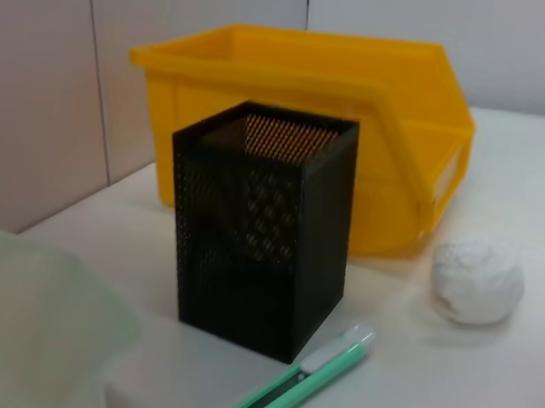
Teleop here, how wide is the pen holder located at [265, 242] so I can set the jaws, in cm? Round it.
about 10 cm

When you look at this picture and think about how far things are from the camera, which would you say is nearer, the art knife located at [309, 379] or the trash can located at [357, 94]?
the art knife

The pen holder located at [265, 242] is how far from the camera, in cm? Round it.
about 29 cm

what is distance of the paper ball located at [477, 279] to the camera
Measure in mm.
about 319 mm

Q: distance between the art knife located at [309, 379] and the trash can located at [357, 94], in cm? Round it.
about 16 cm

